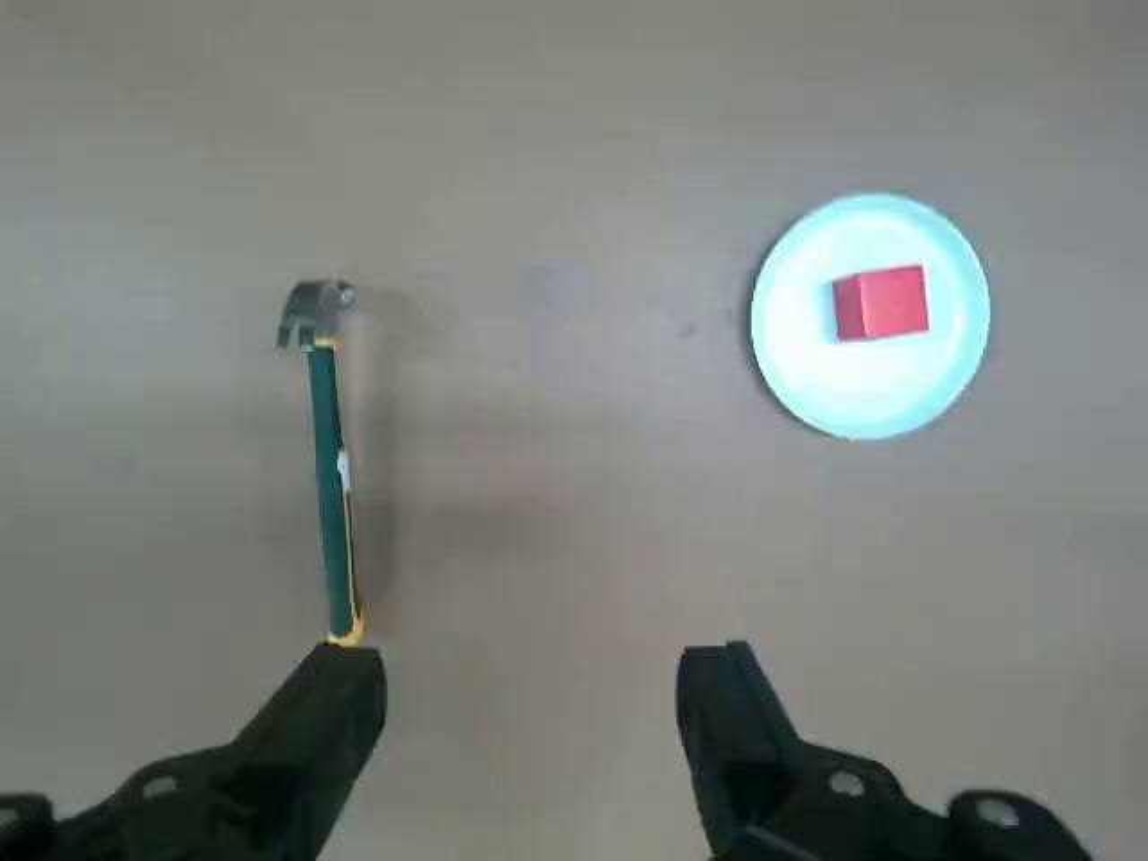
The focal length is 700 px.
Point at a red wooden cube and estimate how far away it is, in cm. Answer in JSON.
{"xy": [879, 304], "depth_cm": 49.7}
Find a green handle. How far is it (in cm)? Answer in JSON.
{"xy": [332, 465], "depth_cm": 50.0}
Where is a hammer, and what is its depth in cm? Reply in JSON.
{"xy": [313, 305], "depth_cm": 46.6}
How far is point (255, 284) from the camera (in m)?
0.540
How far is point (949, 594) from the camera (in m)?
0.572
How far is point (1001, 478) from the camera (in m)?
0.563
